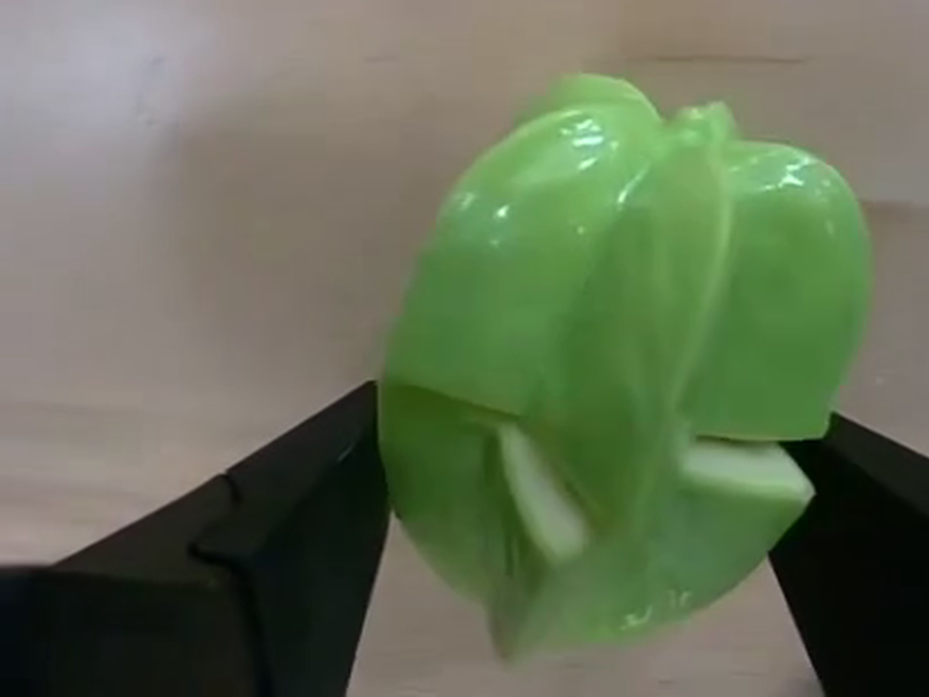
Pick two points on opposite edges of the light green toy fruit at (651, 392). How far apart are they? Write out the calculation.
Actual span ≈ 4.7 cm
Opposite edges: (401, 317), (804, 438)
Apparent span = √((804 - 401)² + (438 - 317)²) = 421 px
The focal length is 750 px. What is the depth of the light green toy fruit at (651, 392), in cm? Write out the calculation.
Distance = focal length · actual span / apparent span = 750 · 4.7 / 421 = 8.4 cm
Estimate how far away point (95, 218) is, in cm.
10.5
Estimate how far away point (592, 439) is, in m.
0.079
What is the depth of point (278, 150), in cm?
10.2
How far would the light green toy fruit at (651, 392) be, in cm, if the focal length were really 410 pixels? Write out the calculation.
Distance = focal length · actual span / apparent span = 410 · 4.7 / 421 = 4.6 cm
